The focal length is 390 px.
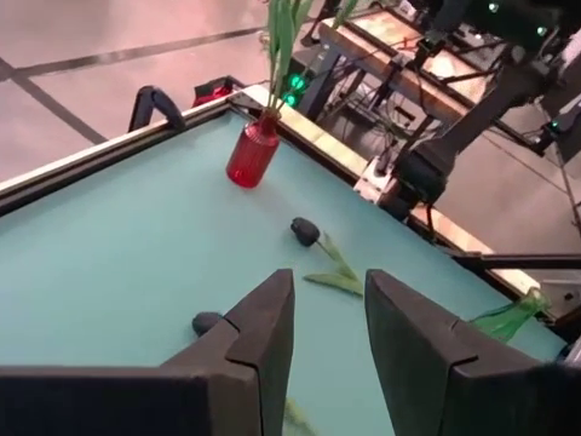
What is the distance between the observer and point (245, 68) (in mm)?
3086

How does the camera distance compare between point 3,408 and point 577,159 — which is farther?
point 577,159

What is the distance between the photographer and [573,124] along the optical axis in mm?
1514

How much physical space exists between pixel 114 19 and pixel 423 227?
285.3cm

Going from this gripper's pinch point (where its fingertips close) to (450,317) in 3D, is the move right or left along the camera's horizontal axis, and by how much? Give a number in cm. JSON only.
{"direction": "right", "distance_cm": 1.9}

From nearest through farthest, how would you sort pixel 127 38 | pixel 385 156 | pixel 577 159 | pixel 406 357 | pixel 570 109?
1. pixel 406 357
2. pixel 385 156
3. pixel 570 109
4. pixel 127 38
5. pixel 577 159

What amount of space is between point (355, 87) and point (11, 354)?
2868 millimetres

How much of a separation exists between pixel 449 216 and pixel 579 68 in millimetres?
1146

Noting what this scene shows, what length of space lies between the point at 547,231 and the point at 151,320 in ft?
11.81

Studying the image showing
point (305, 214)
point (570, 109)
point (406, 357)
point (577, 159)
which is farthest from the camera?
point (577, 159)

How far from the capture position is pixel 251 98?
2.620ft

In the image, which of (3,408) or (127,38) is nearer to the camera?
(3,408)

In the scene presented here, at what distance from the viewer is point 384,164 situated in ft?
2.74

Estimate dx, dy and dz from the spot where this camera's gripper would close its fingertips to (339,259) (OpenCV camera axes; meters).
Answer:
(0.061, 0.042, 0.473)

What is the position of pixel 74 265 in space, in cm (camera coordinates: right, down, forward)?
(-22.7, 5.0, 41.4)

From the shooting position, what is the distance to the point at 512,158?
13.717 ft

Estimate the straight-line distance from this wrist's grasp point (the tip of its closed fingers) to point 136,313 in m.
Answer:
0.35

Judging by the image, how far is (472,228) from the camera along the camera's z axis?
2.70 metres

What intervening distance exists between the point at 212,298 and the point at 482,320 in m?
0.41

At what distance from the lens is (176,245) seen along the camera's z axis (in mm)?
489

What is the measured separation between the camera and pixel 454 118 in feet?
5.07

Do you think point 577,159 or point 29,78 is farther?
point 577,159

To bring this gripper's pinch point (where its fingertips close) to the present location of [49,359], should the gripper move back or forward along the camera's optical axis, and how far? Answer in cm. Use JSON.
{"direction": "forward", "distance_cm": 23.5}

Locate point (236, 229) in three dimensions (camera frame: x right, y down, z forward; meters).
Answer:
(-0.075, 0.016, 0.551)

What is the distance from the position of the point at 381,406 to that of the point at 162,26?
10.575ft

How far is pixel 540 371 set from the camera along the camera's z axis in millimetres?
41

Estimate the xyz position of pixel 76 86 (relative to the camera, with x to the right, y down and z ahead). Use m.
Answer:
(-1.114, -0.685, 2.057)
